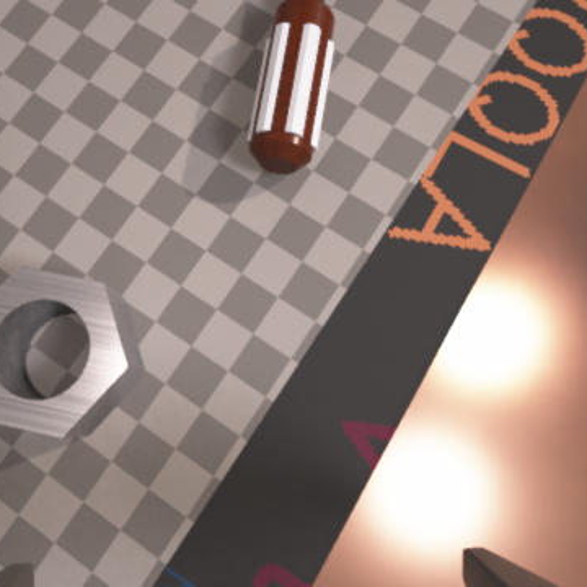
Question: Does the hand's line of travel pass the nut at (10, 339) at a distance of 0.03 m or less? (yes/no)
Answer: No.

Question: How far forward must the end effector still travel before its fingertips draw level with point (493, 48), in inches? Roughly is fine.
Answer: 2 in ahead.

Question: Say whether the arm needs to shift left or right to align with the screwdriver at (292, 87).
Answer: Right, I think.

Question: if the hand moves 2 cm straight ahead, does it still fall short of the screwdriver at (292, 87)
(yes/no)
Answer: Yes.

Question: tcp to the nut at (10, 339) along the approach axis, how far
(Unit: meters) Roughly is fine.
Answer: 0.03 m along the approach axis.

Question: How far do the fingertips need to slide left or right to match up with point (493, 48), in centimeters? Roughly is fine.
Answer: Looks like 6 cm right.

